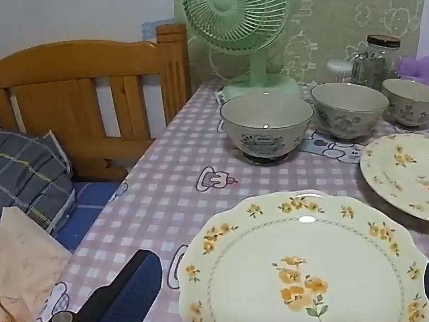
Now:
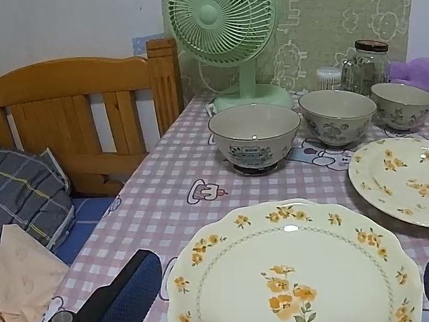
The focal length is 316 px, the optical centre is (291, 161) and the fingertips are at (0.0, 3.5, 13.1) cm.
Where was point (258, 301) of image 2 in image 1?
[270, 291]
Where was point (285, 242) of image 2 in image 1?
[298, 233]
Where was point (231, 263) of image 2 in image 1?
[242, 252]
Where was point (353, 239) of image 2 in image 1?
[365, 232]
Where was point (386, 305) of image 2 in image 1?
[398, 299]
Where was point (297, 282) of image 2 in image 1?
[309, 274]
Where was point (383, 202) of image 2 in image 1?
[395, 197]
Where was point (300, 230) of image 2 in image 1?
[313, 222]
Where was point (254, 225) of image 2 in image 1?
[267, 215]
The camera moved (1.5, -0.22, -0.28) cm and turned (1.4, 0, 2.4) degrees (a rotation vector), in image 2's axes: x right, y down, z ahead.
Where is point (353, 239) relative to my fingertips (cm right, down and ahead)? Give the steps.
Same point in image 1: (365, 232)
Lens distortion: small
Without the rotation = (365, 232) rotated by (-1.4, 0, -2.4) degrees = (369, 237)
Parallax in x = 369 - 353 = 16 px
Pixels from centre = 369 - 291 = 78 px
Depth = (focal length * move right - pixels from centre * move ahead) / parallax = (316 * 1.5 - 78 * (-0.28)) / 16 = (474 - (-21.84)) / 16 = 495.84 / 16 = 31.0 cm
Right of the camera ≈ 6.3 cm
Down from the camera ≈ 7.9 cm
Offset = (right, down, depth) - fingertips = (6.3, 7.9, 31.0) - (0.0, 3.5, 13.1) = (6.3, 4.4, 17.9) cm
If I closed now, would that point be between the fingertips? no
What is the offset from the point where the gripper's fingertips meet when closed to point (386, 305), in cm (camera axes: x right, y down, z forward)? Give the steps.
Same point in image 1: (398, 299)
Lens distortion: too large to triangulate
Estimated depth ≈ 24.2 cm
Right of the camera ≈ 8.1 cm
Down from the camera ≈ 12.3 cm
Offset = (right, down, depth) - fingertips = (8.1, 12.3, 24.2) - (0.0, 3.5, 13.1) = (8.1, 8.8, 11.1) cm
If I closed now, would that point be between the fingertips? no
